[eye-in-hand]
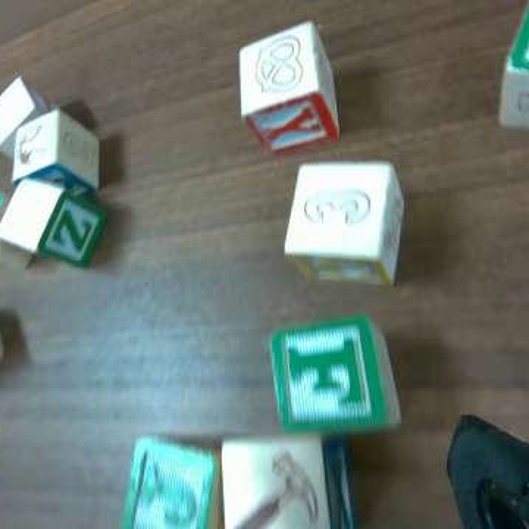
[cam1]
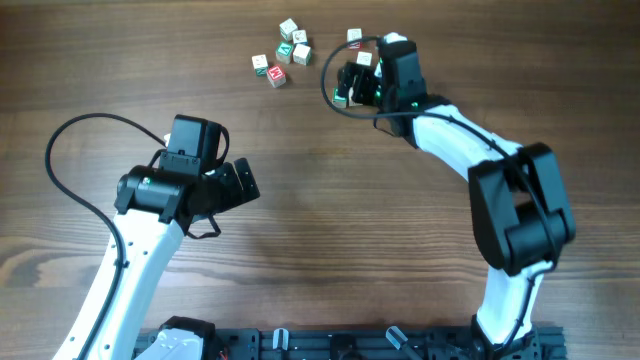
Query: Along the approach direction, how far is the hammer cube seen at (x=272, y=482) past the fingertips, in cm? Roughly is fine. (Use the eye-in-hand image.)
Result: 2 centimeters
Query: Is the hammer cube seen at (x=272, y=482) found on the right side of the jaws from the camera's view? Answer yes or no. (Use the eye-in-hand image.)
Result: Yes
